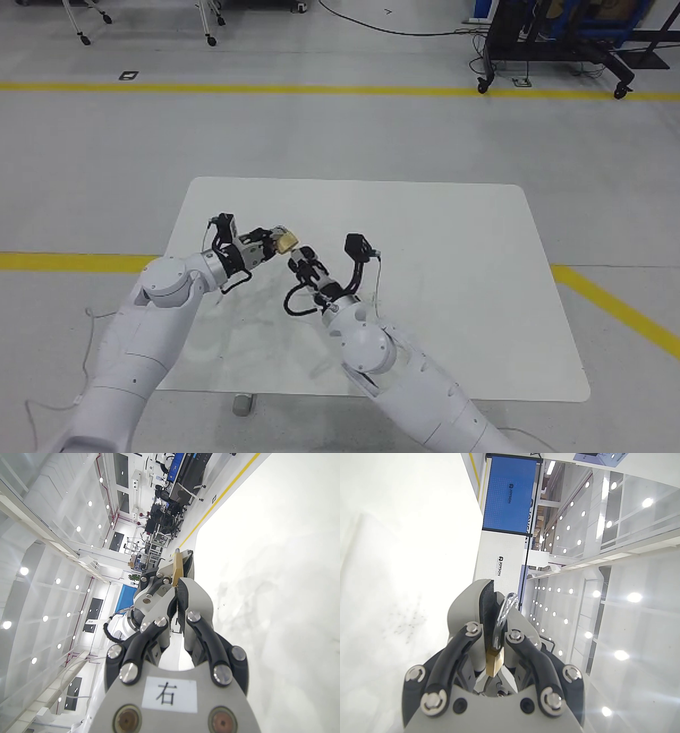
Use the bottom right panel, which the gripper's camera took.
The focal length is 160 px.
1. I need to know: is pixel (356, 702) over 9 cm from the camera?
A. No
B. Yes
B
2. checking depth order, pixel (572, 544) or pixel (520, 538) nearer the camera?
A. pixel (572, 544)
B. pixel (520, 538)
B
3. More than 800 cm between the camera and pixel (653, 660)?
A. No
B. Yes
A
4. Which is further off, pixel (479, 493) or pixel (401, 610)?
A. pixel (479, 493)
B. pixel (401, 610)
A
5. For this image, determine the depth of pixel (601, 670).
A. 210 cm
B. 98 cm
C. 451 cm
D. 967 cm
C
